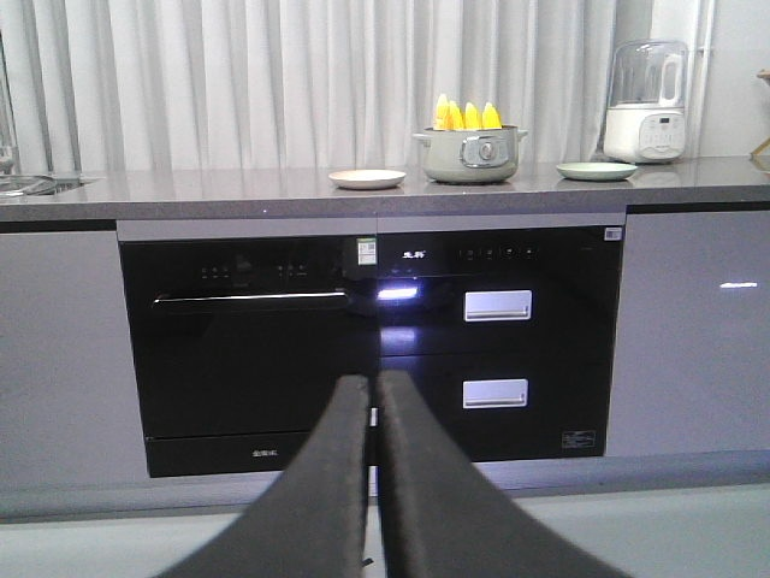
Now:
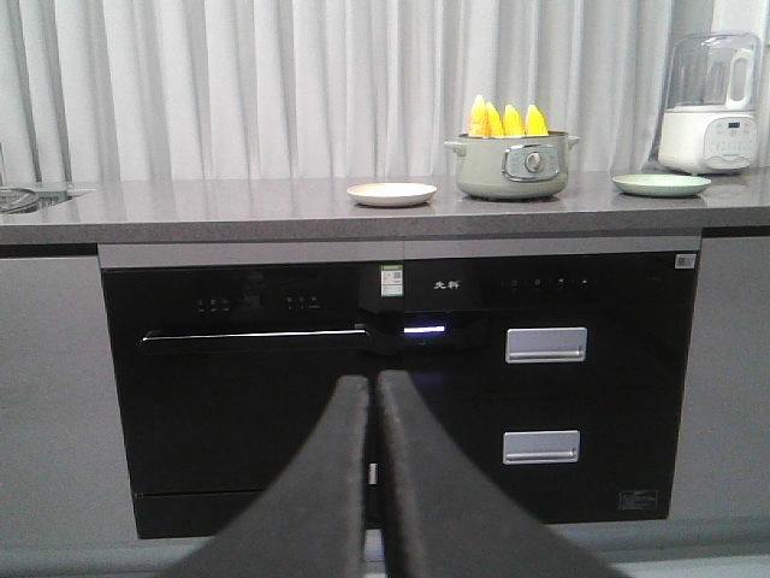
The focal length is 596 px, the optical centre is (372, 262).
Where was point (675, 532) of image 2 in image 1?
[612, 468]
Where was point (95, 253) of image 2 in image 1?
[113, 228]
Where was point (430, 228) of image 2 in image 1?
[399, 206]
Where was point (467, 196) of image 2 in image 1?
[433, 181]
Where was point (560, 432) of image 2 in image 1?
[510, 381]
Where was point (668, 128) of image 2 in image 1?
[610, 123]
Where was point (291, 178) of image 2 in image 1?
[279, 166]
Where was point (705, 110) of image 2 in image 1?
[642, 107]
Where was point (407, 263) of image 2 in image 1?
[380, 236]
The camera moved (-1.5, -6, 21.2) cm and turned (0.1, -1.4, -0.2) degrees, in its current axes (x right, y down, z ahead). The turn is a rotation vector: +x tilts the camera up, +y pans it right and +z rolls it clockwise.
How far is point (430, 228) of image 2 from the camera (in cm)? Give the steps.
Match in image 1: (399, 206)
Lens distortion: small
Without the rotation = (399, 206) rotated by (-0.1, 1.4, 0.2) degrees = (414, 207)
Parallax in y = 207 - 228 = -21 px
Pixels from centre = 207 - 262 = -55 px
Depth = (focal length * move down - pixels from centre * move ahead) / parallax = (596 * (-6) - (-55) * 21.2) / (-21) = (-3576 - (-1166)) / (-21) = -2410 / (-21) = 114.8 cm
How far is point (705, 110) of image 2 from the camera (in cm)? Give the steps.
Match in image 1: (642, 107)
Lens distortion: small
Without the rotation = (642, 107) rotated by (-0.1, 1.4, 0.2) degrees = (660, 107)
Parallax in x = 660 - 705 = -45 px
Pixels from centre = 660 - 372 = 288 px
Depth = (focal length * move right - pixels from centre * move ahead) / parallax = (596 * (-1.5) - 288 * 21.2) / (-45) = (-894 - 6105.6) / (-45) = -6999.6 / (-45) = 155.5 cm
